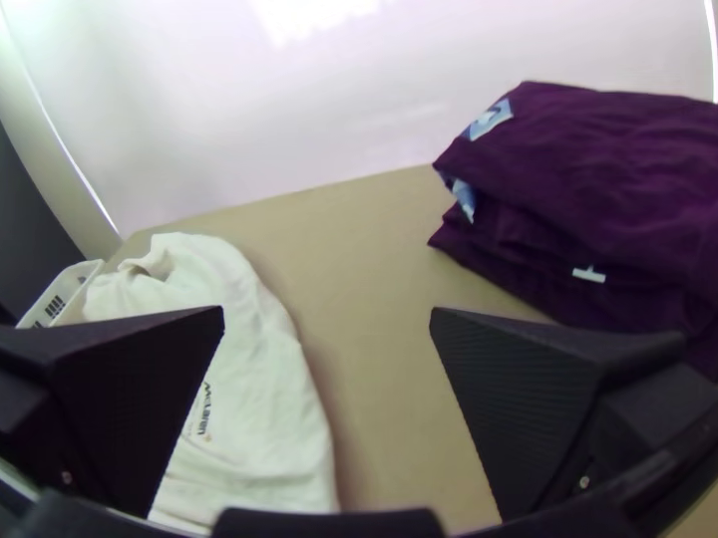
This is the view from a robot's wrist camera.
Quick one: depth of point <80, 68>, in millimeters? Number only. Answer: 612
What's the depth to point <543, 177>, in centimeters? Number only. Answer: 21.6
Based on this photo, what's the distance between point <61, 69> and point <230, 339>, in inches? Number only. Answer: 42.5
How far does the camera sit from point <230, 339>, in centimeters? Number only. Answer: 32.7
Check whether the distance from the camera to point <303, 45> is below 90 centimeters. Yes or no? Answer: Yes
